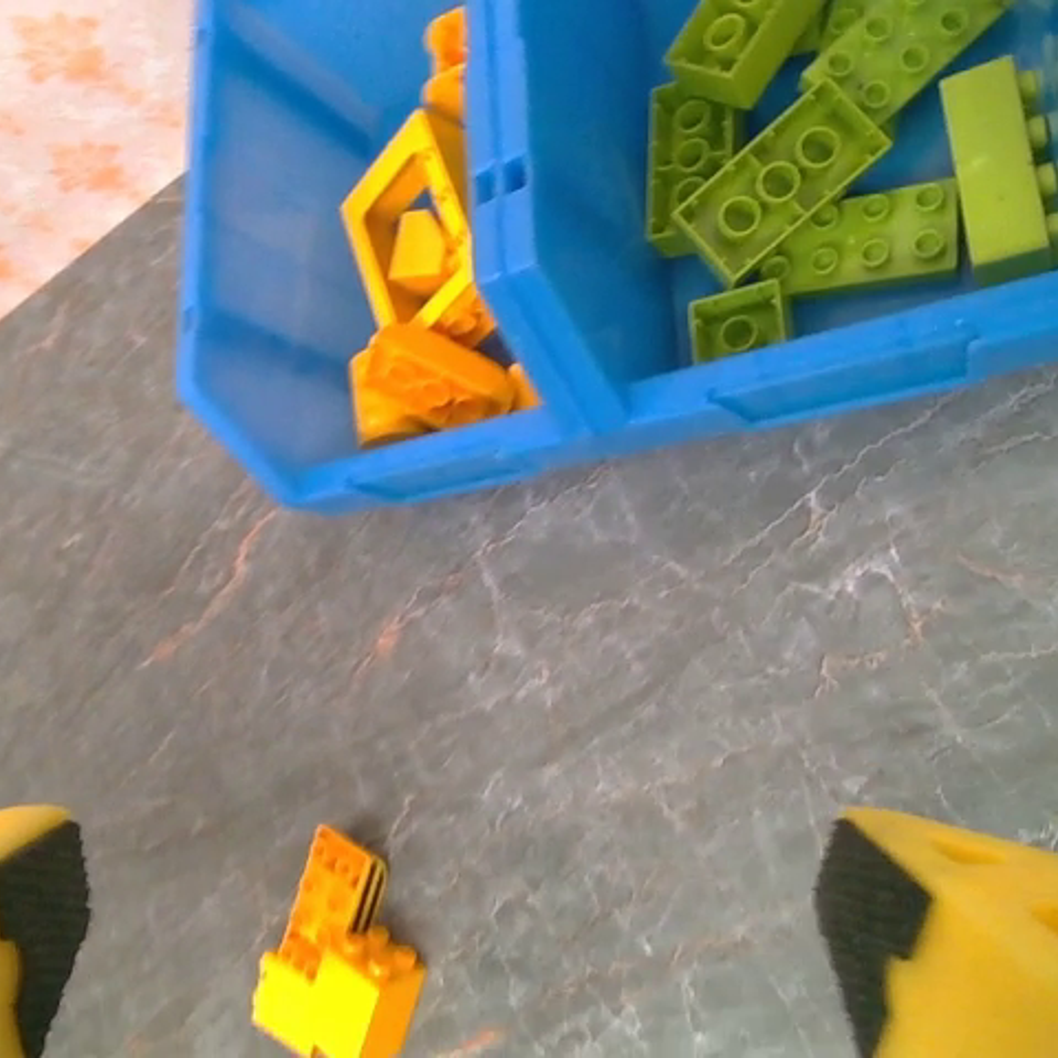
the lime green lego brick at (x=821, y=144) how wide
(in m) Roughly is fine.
0.03 metres
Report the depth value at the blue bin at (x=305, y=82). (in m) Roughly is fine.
0.41 metres
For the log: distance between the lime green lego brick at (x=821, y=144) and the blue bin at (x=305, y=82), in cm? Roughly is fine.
25 centimetres
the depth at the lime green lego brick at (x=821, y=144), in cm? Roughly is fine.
29 centimetres
